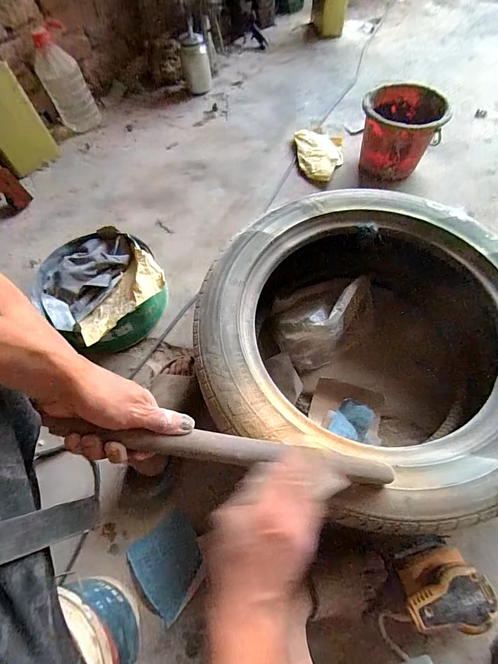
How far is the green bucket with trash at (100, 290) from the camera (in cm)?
73.9
